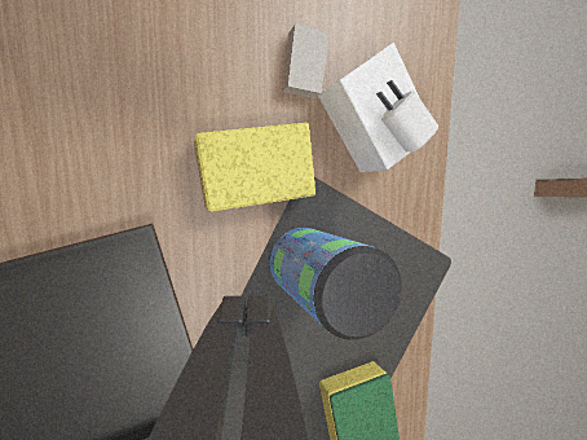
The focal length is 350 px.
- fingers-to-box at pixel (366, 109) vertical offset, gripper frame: up 6.6cm
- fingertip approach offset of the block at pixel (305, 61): 21.8cm
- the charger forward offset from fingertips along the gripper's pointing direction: 17.5cm
